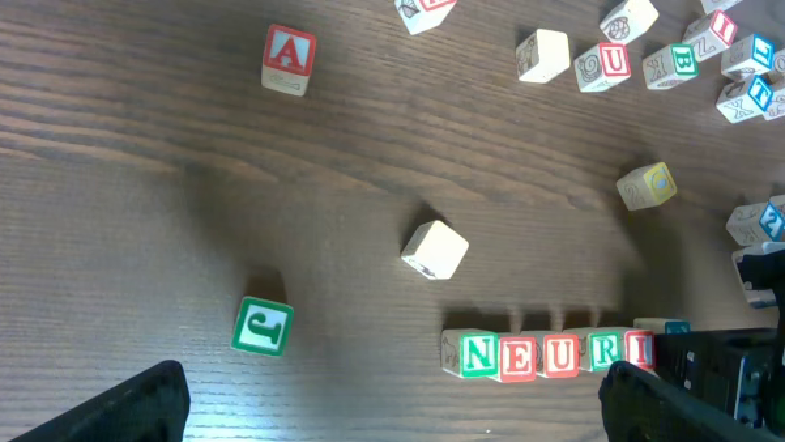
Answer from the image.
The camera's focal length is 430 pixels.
For a robot that picked up the green cube at x=264, y=319, which way would it carry it to reach the pale-sided cube at x=542, y=52, left or right in the frame?
=> right
Assuming the pale-sided cube at x=542, y=52 stays put, should the green cube at x=264, y=319 be carried down or up in the picture to reach it?
=> up
Moving the gripper 5 inches ahead, are its fingertips left short of the pale-sided cube at x=542, y=52? Return a boolean.
=> true
